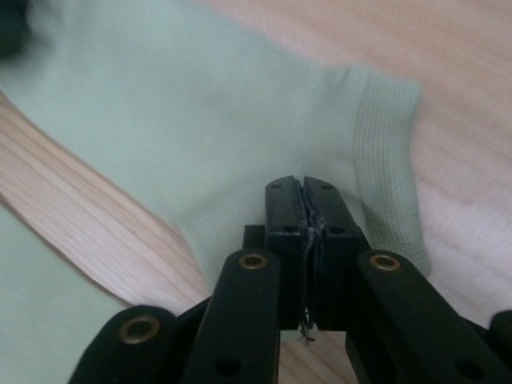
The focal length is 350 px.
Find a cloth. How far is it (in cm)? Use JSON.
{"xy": [197, 112], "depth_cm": 11.0}
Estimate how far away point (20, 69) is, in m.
0.14
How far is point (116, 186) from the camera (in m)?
0.12
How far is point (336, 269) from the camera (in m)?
0.08
